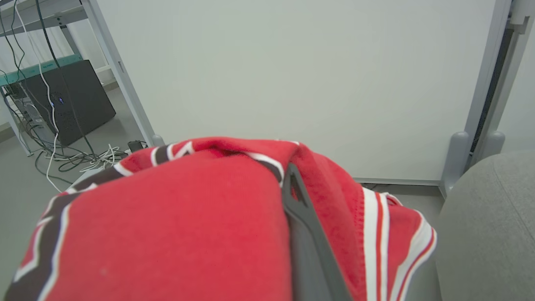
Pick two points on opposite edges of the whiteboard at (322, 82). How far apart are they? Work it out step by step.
Physical size ≈ 96.0 cm
Endpoints: (132, 82), (475, 82)
Size in the image = 475 - 132 = 343 px
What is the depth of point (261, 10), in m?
0.56
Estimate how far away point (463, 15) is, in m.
0.47
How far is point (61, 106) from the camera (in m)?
1.48
